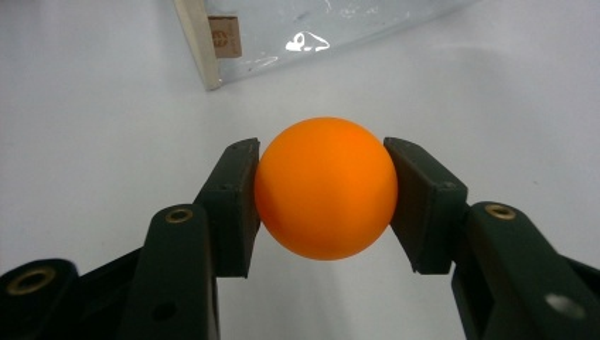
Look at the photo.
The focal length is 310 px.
Prompt: Locate an orange ball and estimate the distance from the camera (millimetres).
Response: [326, 187], 82 mm

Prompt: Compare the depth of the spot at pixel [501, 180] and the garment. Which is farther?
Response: I'd need a view that shows the garment, and this one doesn't.

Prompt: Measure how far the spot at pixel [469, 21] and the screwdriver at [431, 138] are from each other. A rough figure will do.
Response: I'd need a view that shows the screwdriver, and this one doesn't.

Prompt: How far from the camera would you say the spot at pixel [329, 197] is? A rough figure will do.
Response: The camera is 82 mm from the spot at pixel [329, 197].

